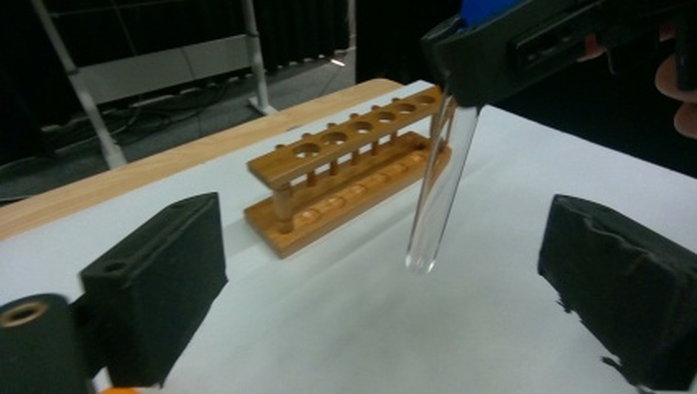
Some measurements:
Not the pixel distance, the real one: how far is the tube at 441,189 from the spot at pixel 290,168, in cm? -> Around 16 cm.
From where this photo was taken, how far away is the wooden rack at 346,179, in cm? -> Around 38 cm.
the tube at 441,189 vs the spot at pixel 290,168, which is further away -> The spot at pixel 290,168.
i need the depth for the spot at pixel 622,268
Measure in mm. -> Around 69 mm.
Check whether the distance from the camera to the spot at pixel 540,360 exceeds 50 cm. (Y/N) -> N.
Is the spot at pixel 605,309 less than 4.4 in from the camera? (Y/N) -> Y.
